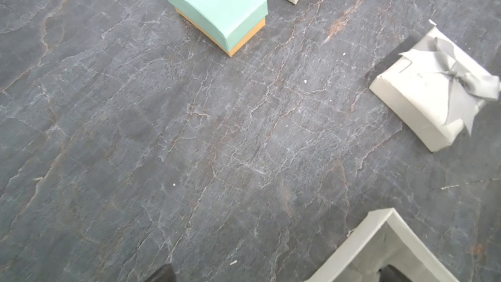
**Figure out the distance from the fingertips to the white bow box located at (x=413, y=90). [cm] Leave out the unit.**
16.0

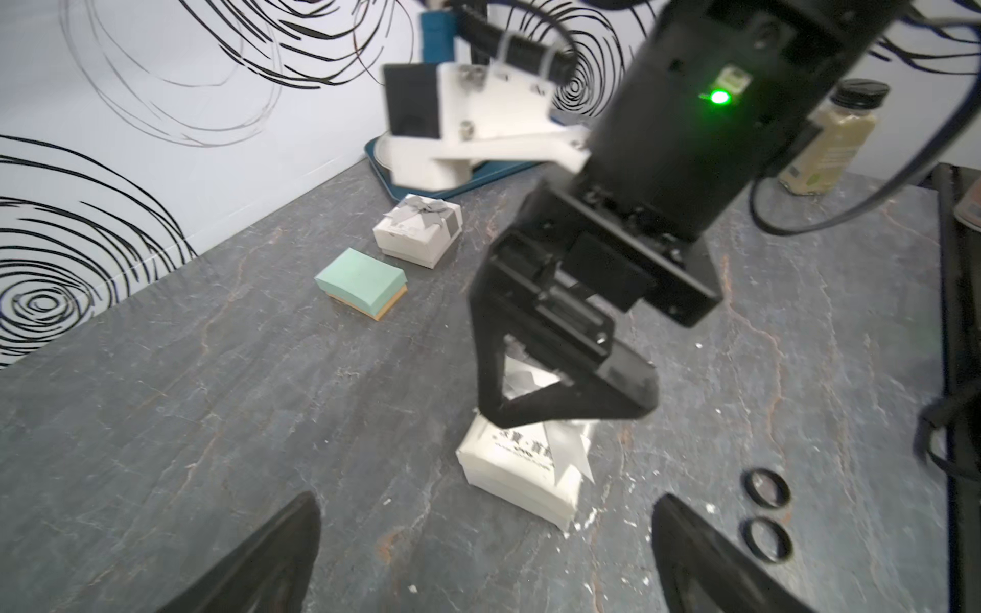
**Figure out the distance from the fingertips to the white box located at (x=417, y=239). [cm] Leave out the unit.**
31.0

